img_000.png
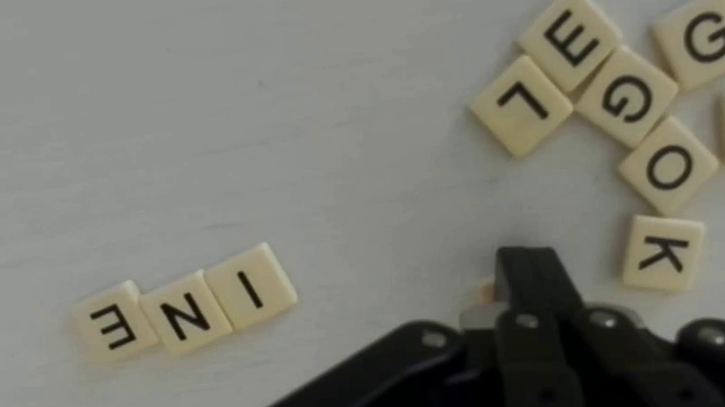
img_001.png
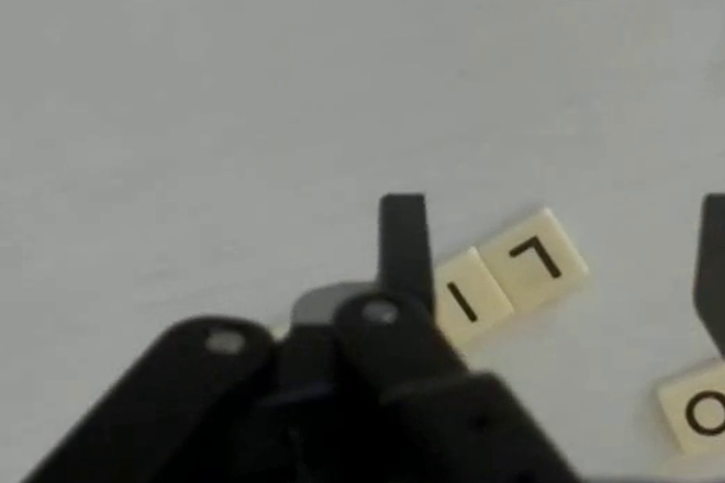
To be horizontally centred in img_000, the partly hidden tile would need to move left.
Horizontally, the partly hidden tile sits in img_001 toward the right.
